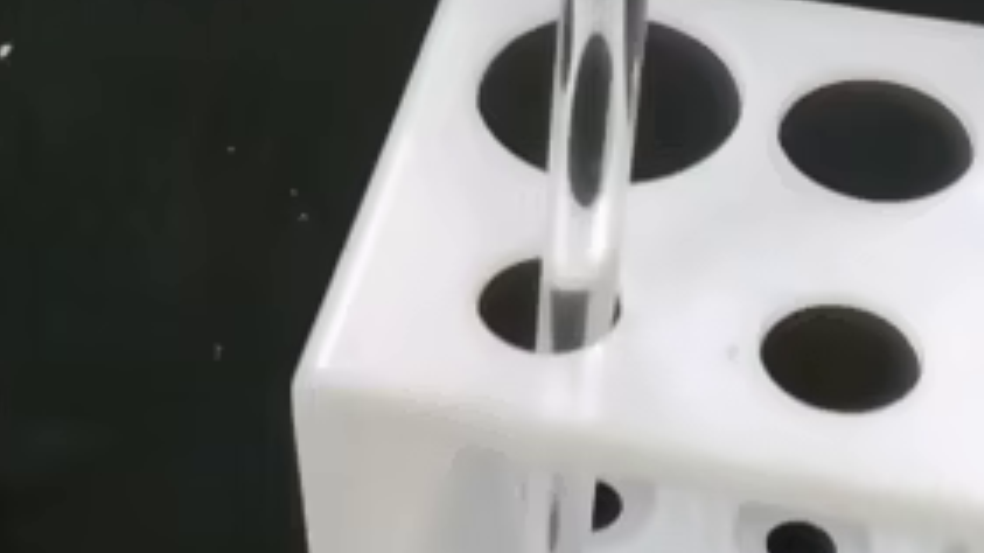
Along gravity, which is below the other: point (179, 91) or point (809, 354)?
point (179, 91)

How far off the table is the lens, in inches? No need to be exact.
10 in

